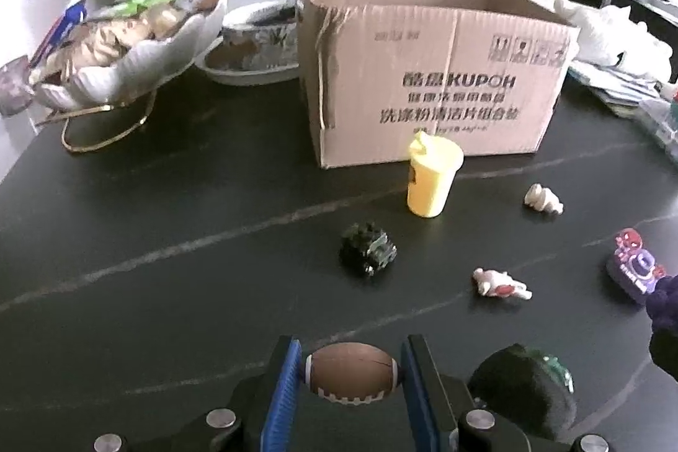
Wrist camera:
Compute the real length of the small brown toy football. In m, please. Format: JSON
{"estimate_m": 0.028}

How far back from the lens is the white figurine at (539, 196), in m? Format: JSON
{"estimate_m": 0.305}

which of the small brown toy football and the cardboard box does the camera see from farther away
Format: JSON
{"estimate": "cardboard box"}

